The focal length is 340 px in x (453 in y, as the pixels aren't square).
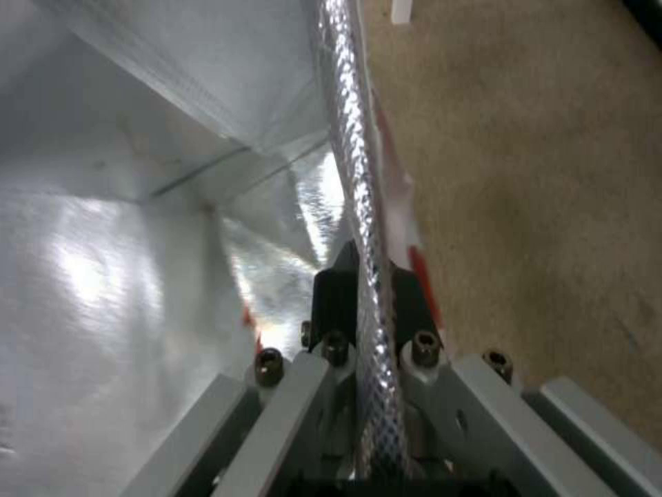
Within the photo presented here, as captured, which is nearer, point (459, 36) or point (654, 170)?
point (654, 170)

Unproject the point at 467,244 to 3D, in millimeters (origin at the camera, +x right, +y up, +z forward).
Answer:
(252, 9, 616)

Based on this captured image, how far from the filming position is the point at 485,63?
2.684 ft

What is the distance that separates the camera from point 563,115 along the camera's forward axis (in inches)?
28.82

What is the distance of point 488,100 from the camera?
771 mm

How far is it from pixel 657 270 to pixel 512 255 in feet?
0.796

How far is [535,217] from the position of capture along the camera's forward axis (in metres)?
0.637

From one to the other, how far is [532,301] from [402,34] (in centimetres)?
61.4

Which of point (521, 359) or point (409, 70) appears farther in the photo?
point (409, 70)

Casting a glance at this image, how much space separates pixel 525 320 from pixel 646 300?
20.9 cm

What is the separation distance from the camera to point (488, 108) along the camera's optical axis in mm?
761

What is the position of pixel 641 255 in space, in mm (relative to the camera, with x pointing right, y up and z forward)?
(553, -5, 589)

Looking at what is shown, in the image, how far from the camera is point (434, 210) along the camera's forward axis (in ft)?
2.138

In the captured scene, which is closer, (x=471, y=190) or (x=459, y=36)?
(x=471, y=190)

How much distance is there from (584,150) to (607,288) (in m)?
0.242

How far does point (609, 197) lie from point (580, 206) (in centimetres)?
6.1

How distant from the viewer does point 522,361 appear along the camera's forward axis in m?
0.526

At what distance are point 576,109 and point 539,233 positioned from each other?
287mm

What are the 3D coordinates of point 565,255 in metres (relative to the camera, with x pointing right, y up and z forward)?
(0.425, -0.006, 0.600)

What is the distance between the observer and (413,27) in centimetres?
89.9

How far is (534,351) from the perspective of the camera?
53.1 centimetres
